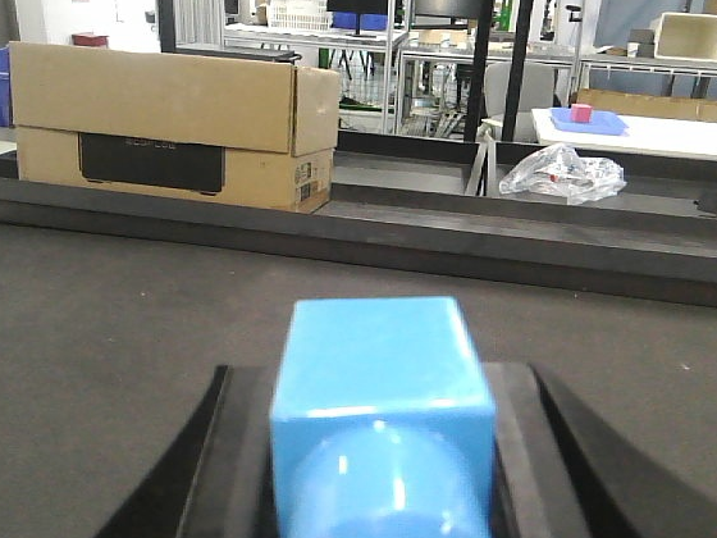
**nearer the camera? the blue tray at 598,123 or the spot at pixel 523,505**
spot at pixel 523,505

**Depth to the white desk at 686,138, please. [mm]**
1918

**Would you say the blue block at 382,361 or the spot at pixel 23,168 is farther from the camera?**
spot at pixel 23,168

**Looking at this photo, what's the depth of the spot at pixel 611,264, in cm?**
86.7

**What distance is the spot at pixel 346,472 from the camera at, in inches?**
3.1

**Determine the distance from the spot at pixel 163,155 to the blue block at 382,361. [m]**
0.950

